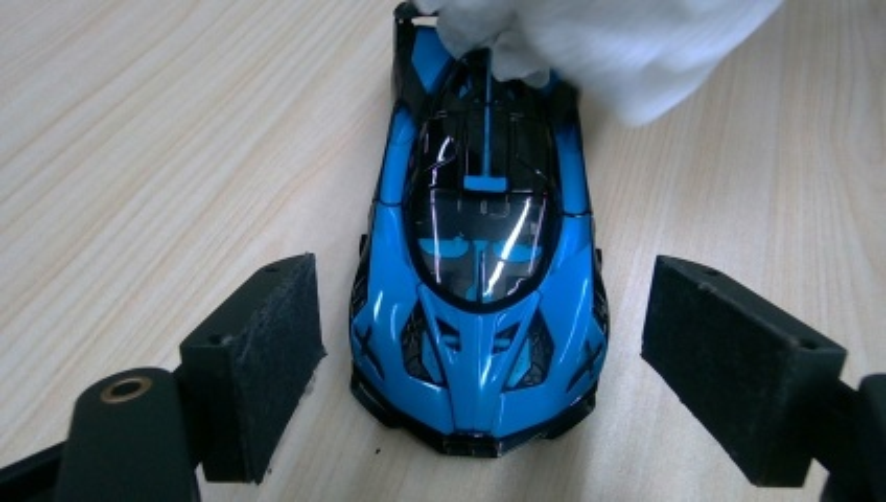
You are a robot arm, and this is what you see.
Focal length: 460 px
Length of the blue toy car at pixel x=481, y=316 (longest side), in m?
0.108 meters
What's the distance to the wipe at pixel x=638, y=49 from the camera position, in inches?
4.1 inches
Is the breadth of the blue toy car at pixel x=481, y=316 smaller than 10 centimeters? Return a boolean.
true
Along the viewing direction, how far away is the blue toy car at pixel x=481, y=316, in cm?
11.8 centimeters
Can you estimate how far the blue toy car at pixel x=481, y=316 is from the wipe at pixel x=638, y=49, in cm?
7.4 centimeters
